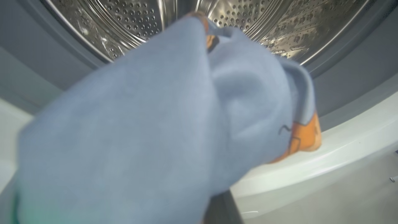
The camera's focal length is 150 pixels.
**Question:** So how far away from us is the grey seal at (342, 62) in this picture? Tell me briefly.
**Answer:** 6.1 inches, roughly.

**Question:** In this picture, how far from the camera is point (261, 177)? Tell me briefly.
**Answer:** 7.9 inches or so.

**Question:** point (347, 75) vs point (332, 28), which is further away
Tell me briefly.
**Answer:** Farther: point (332, 28)

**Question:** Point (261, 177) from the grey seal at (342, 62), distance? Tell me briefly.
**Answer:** Roughly 6.4 inches.

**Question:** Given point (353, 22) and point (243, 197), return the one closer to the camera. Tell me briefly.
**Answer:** Should be point (353, 22).

